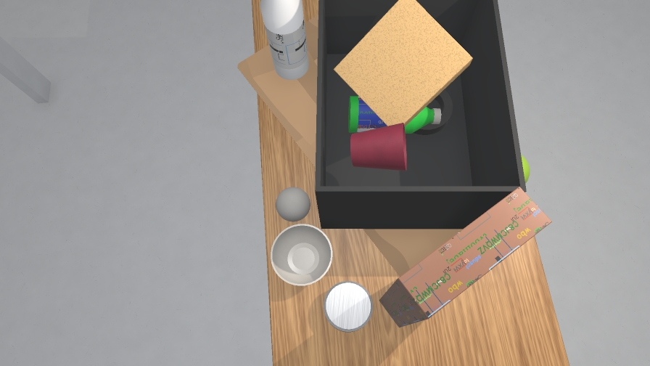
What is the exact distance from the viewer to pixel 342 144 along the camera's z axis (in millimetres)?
904

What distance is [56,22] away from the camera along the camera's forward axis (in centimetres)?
202.4

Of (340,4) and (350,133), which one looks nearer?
(340,4)

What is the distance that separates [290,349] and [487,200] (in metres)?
0.418

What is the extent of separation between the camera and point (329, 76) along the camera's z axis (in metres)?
0.960

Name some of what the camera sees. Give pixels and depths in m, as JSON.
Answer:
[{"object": "can", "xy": [348, 306], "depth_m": 0.765}, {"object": "box", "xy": [402, 63], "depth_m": 0.723}, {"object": "cup", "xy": [380, 148], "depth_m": 0.688}]

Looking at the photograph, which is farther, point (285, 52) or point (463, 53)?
point (285, 52)

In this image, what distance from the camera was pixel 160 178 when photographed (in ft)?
5.727

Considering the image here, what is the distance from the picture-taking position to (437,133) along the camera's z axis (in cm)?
90.5

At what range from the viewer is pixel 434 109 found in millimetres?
847

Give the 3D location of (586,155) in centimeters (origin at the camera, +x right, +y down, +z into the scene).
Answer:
(100.9, -10.8, 172.0)

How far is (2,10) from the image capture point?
6.748ft

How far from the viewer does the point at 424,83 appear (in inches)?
28.28

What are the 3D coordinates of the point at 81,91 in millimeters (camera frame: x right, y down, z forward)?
(-1033, -386, 1893)

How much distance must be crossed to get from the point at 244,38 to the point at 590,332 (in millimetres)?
1748

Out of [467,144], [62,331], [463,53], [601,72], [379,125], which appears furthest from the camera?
[601,72]

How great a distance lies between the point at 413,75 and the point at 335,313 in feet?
1.367

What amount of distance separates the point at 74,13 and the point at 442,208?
204.7 centimetres
